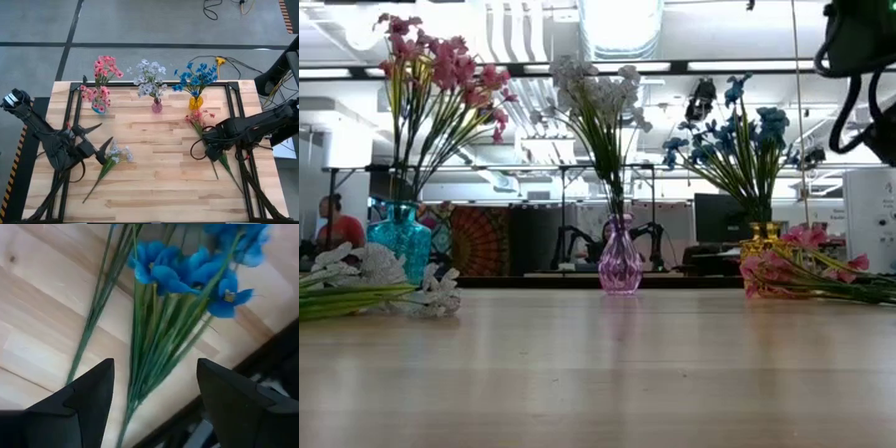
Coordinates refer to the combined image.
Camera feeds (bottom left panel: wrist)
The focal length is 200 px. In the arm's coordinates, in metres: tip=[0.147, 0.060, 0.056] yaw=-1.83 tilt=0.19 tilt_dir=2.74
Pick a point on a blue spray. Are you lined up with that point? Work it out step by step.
Blue spray: at (192, 264)
Where the gripper would land: (157, 322)
Error right in the picture ≈ 0.016 m
Error up in the picture ≈ 0.048 m
Picture right, in the arm's axes = (cos(yaw), sin(yaw)) = (cos(-1.83), sin(-1.83)) = (-0.256, -0.967)
Picture up, in the arm's axes = (-sin(yaw), cos(yaw)) = (0.967, -0.256)
Move = error right × picture right + error up × picture up = 0.016 × (-0.256, -0.967) + 0.048 × (0.967, -0.256) = (0.042, -0.028) m
Target = tip + move = (0.147, 0.060) + (0.042, -0.028) = (0.189, 0.032) m
Distance to move = √(0.042² + (-0.028)²) = 0.050 m
Lined up (within 0.02 m)? 0.050 ≥ 0.02, so no
